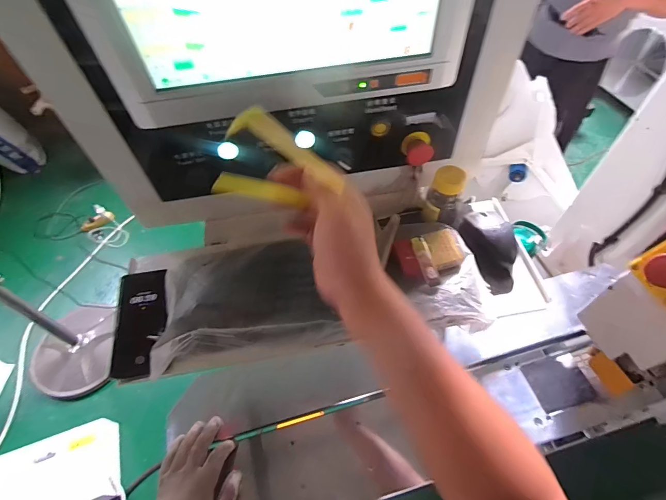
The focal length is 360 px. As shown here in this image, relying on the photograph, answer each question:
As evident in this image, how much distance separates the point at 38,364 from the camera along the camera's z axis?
1.452 metres

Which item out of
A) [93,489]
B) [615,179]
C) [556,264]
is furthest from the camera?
[93,489]

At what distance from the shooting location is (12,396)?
4.455ft

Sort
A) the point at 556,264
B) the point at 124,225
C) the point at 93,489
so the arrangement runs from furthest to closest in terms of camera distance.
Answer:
the point at 124,225
the point at 93,489
the point at 556,264

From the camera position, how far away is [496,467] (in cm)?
27.5

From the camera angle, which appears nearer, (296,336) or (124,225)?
(296,336)

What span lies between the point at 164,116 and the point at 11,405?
1544 mm

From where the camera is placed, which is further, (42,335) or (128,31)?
(42,335)

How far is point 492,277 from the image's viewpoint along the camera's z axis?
1.833ft

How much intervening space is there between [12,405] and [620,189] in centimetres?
207.0

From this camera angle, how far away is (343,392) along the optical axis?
59.1 centimetres

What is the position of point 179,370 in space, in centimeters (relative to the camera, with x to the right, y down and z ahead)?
(-20.6, 16.2, 48.3)

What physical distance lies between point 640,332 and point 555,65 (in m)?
1.252

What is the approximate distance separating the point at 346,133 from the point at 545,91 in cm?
110.8

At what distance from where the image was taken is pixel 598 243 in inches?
36.36

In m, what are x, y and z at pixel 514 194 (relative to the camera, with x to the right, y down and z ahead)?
(0.793, -0.240, 1.568)

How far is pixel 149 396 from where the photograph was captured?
143.0 cm

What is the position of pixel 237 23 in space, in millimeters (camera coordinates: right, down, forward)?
(-105, -248, 394)

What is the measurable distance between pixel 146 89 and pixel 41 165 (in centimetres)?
219.1

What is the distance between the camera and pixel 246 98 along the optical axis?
19.54 inches

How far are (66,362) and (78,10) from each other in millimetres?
1453

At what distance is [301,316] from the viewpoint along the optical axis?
495 millimetres

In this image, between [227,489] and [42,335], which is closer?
[227,489]
